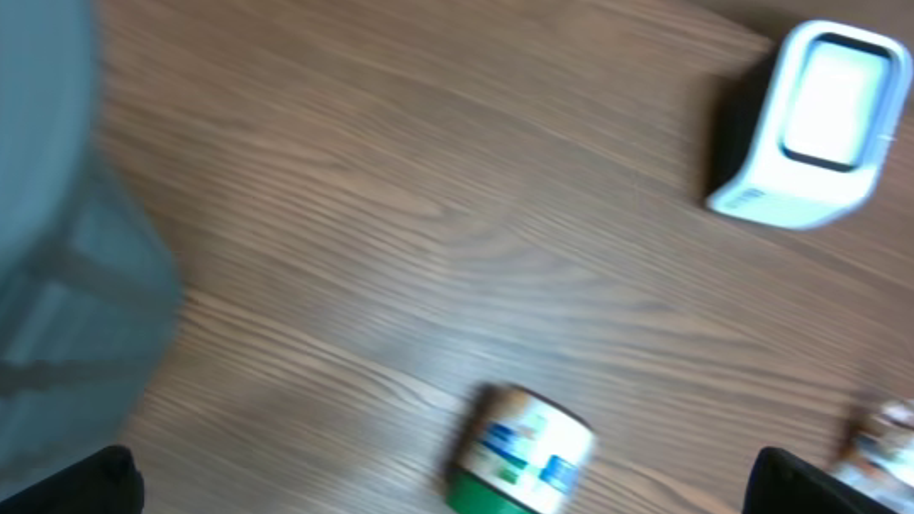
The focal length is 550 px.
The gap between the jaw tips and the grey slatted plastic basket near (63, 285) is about 129 mm.
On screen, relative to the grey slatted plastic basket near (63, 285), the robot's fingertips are lower.
